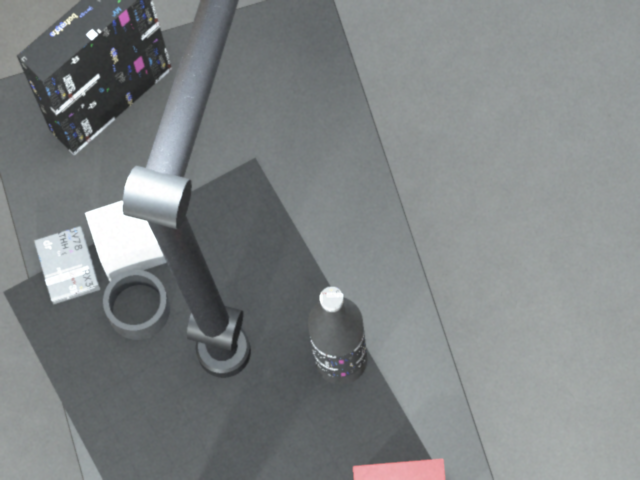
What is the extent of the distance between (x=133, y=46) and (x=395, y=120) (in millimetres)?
1099

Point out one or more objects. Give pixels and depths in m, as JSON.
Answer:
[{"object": "box", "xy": [123, 241], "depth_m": 3.300}]

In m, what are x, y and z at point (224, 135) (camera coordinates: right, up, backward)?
(-0.144, 0.157, -3.449)

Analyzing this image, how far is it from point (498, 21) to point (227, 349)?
4.632 feet

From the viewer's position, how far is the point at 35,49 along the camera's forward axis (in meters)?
3.198

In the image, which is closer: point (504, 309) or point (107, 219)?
point (107, 219)

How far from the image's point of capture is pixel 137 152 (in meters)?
3.447

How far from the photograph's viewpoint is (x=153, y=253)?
3.332 m

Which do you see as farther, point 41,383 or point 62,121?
point 41,383

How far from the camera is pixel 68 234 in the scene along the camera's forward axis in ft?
11.093

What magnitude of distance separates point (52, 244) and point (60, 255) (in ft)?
0.070

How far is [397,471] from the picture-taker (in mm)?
3200

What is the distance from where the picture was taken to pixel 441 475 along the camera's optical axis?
3.195 metres

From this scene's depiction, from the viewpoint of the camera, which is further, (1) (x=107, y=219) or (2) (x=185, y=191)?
(1) (x=107, y=219)

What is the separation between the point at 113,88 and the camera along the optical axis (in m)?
3.378

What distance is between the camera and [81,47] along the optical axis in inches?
125.78

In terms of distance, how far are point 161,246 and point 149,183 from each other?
17.1 centimetres

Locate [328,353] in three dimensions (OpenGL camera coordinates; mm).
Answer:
(12, -157, -3163)
